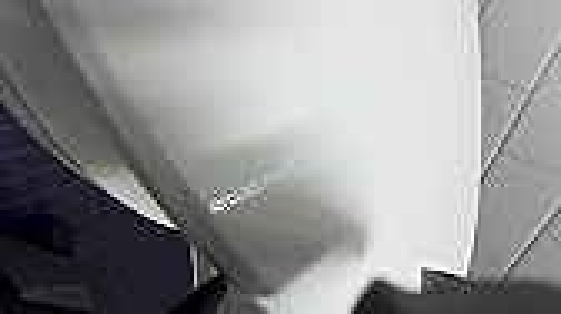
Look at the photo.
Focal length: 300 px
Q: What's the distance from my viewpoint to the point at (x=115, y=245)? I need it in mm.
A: about 818 millimetres
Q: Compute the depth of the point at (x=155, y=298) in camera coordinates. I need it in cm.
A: about 104.8 centimetres
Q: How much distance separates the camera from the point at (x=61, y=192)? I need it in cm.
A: about 65.1 centimetres
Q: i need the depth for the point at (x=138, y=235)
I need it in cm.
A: about 86.9 centimetres
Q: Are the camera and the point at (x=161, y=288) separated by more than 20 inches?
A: yes
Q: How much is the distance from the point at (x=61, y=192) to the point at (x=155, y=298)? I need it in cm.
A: about 57.3 centimetres
